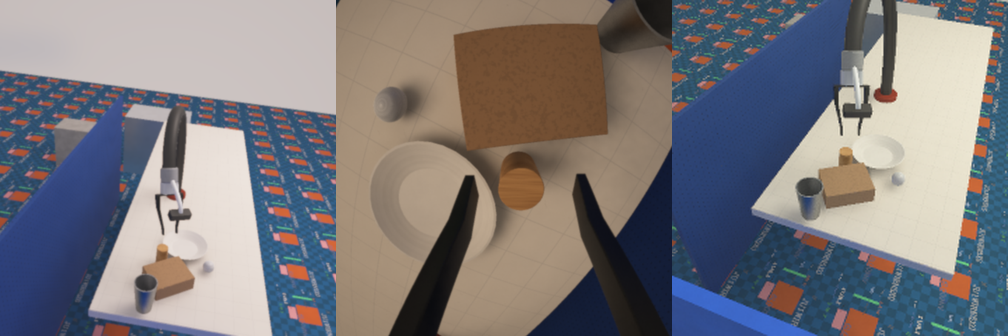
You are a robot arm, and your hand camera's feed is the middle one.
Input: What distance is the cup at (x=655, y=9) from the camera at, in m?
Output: 0.136
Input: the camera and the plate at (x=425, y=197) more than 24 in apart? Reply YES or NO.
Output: NO
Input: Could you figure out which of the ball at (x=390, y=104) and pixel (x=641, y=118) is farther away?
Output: pixel (x=641, y=118)
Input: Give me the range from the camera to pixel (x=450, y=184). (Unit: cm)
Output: 25.3
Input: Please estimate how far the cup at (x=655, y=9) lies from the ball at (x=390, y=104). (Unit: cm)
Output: 28.7
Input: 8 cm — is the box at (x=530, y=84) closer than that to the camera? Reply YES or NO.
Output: NO
